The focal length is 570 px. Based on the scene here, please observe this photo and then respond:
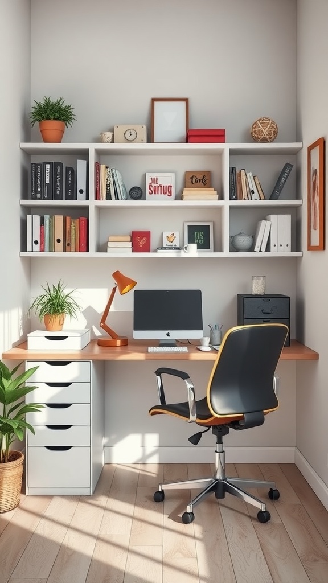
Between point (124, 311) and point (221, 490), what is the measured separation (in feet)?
4.53

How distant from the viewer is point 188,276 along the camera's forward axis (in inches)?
153

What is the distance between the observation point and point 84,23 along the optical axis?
385 cm

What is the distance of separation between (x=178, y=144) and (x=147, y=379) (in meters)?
1.58

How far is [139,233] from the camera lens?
3799mm

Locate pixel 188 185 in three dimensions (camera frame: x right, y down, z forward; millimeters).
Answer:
(167, -717, 3818)

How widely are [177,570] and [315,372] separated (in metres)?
1.44

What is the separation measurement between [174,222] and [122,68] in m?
1.11

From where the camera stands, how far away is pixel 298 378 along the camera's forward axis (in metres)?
3.82

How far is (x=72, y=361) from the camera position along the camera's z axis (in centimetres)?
329

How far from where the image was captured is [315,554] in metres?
2.57

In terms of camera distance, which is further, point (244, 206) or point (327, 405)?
point (244, 206)

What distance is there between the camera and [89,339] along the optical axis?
3713mm

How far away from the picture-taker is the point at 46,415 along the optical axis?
329cm

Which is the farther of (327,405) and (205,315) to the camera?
(205,315)

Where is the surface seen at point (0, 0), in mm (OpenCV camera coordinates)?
(-925, -1648, 3207)

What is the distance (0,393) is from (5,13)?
2181 millimetres

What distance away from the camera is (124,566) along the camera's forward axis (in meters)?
2.48

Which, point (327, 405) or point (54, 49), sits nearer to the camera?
point (327, 405)

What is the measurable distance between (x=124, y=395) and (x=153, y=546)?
1348 mm

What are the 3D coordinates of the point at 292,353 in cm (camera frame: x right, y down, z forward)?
(75, 36, 329)
